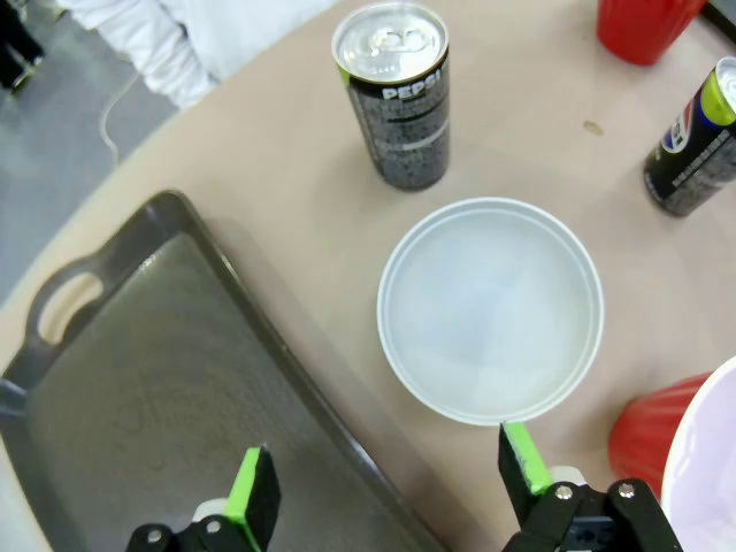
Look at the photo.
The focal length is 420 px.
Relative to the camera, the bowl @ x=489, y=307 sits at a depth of 0.24 m.
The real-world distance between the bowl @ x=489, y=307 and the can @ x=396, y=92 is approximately 0.14 m.
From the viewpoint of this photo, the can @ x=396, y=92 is 0.16 m away.
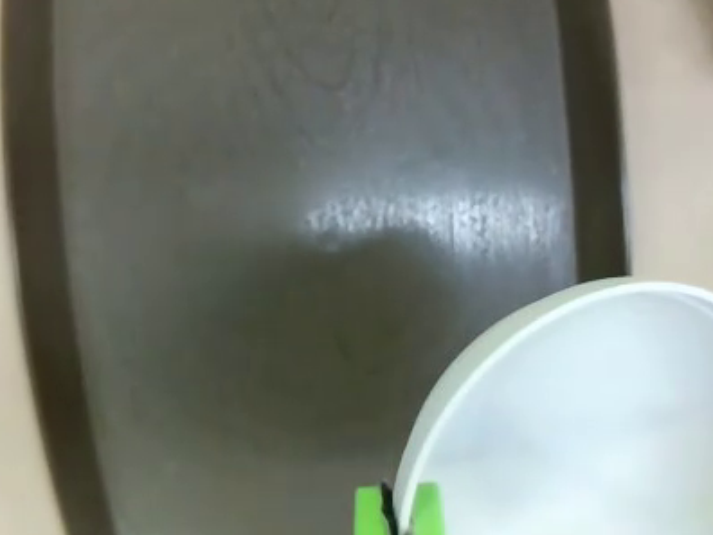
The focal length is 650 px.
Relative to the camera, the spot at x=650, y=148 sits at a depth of 0.32 m.
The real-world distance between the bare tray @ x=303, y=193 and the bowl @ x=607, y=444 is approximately 0.19 m.
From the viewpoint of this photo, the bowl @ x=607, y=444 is 0.15 m away.
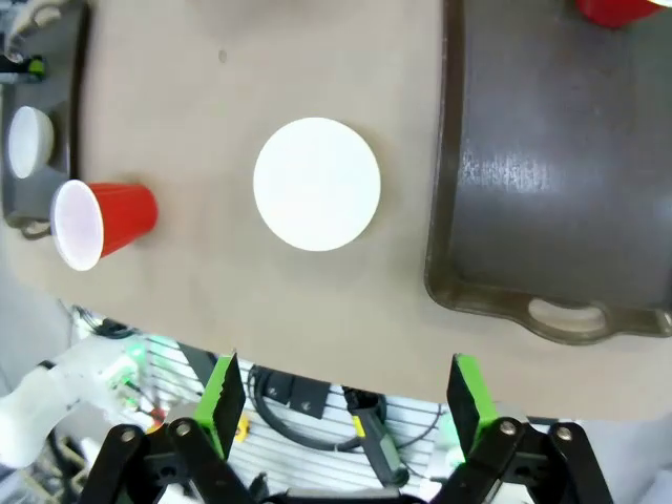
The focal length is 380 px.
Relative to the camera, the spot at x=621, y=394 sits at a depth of 0.32 m.
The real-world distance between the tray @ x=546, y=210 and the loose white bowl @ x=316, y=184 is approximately 0.21 m.
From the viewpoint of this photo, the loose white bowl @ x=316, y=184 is 0.31 m away.
